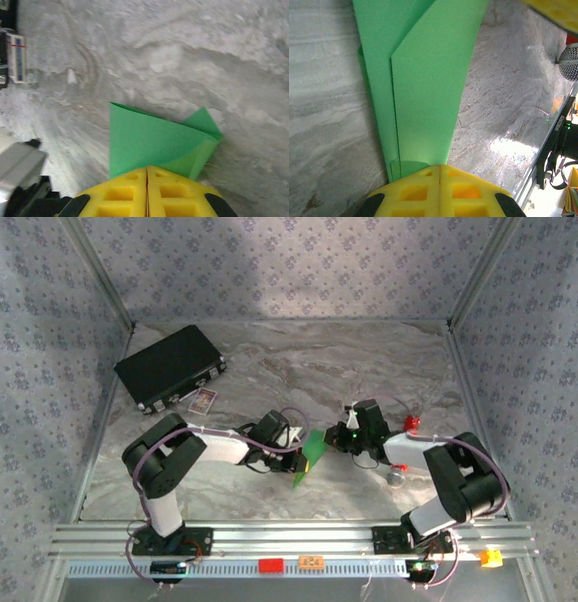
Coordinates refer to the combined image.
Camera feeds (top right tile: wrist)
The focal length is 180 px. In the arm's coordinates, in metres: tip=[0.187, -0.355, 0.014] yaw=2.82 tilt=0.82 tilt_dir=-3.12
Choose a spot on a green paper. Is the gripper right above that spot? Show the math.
Green paper: at (424, 90)
Going straight down, the gripper lands at: (434, 173)
Offset right in the picture ≈ -0.012 m
Offset up in the picture ≈ 0.046 m
Picture right, in the arm's axes = (cos(yaw), sin(yaw)) = (cos(2.82), sin(2.82)) = (-0.949, 0.316)
Picture up, in the arm's axes = (-sin(yaw), cos(yaw)) = (-0.316, -0.949)
Move = offset right × picture right + offset up × picture up = -0.012 × (-0.949, 0.316) + 0.046 × (-0.316, -0.949) = (-0.003, -0.047) m
Target = tip + move = (0.187, -0.355) + (-0.003, -0.047) = (0.184, -0.402) m
Length of the move = √((-0.003)² + (-0.047)²) = 0.047 m
Lined up (within 0.02 m)? 0.047 ≥ 0.02, so no
